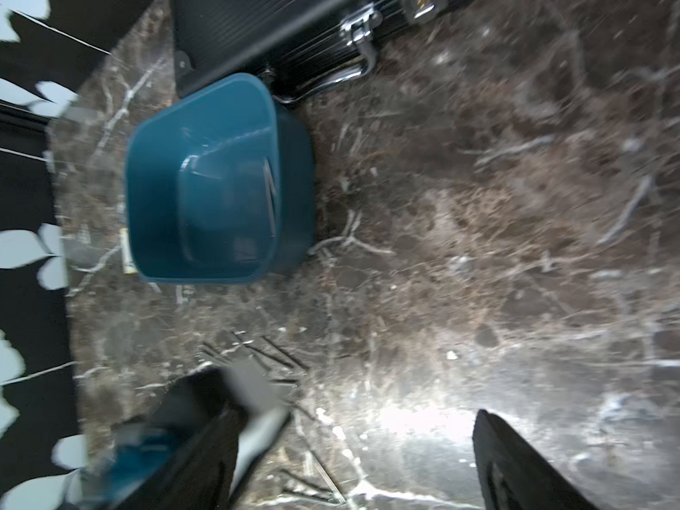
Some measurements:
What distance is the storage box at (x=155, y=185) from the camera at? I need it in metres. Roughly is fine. 0.37 m.
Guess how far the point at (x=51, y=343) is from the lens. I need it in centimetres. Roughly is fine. 64 cm.
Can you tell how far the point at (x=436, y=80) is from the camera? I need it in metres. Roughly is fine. 0.22 m.
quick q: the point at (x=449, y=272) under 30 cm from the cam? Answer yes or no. Yes.
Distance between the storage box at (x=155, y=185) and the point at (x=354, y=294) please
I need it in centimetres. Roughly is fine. 29 cm.
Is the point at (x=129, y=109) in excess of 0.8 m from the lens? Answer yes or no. No.
